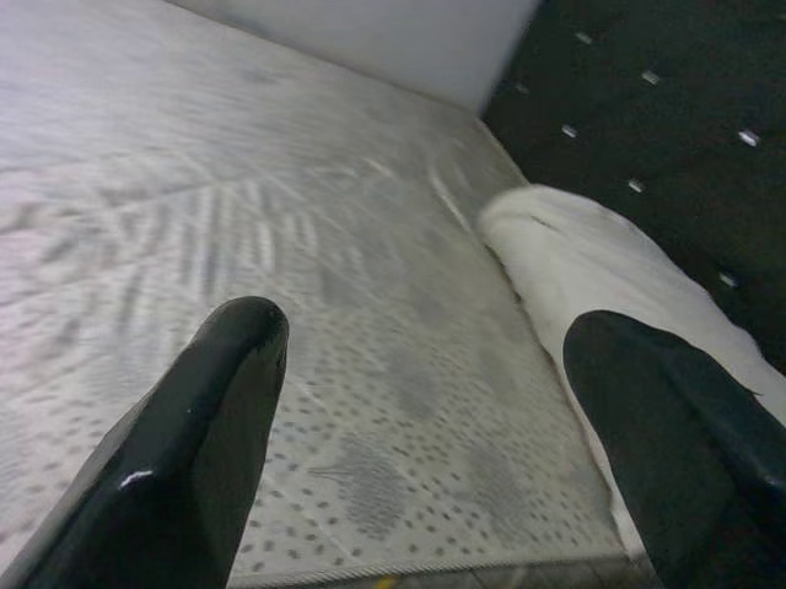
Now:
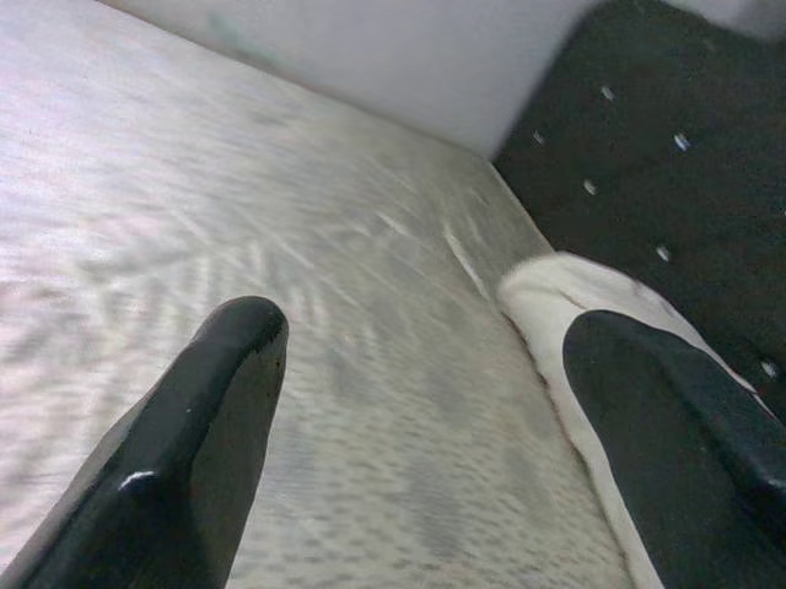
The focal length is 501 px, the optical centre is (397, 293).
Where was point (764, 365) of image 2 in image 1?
[723, 276]
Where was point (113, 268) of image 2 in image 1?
[126, 194]
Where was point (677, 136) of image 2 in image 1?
[645, 73]
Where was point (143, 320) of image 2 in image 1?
[154, 235]
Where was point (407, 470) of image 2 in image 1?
[387, 355]
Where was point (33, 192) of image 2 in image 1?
[52, 134]
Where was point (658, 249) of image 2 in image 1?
[631, 182]
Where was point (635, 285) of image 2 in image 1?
[603, 209]
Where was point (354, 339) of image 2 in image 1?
[341, 257]
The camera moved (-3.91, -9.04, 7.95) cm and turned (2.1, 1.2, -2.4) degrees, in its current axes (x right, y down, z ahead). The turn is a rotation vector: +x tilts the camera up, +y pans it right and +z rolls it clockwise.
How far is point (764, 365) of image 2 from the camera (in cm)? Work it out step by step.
Same point in image 1: (723, 276)
Lens distortion: small
Without the rotation = (723, 276) rotated by (-2.1, -1.2, 2.4) degrees = (708, 308)
Shift in y = 308 − 365 = -57 px
Pixels from centre = 308 − 293 = 15 px
Depth = (focal length × move down − pixels from centre × move ahead) ÷ shift = (501 × (-9.04) − 15 × 7.95) ÷ (-57) = (-4529.04 − 119.25) ÷ (-57) = -4648.29 ÷ (-57) = 81.5 cm
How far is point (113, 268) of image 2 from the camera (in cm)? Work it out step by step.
Same point in image 1: (126, 194)
Lens distortion: small
Without the rotation = (126, 194) rotated by (-2.1, -1.2, 2.4) degrees = (118, 200)
Shift in y = 200 − 268 = -68 px
Pixels from centre = 200 − 293 = -93 px
Depth = (focal length × move down − pixels from centre × move ahead) ÷ shift = (501 × (-9.04) − (-93) × 7.95) ÷ (-68) = (-4529.04 − (-739.35)) ÷ (-68) = -3789.69 ÷ (-68) = 55.7 cm
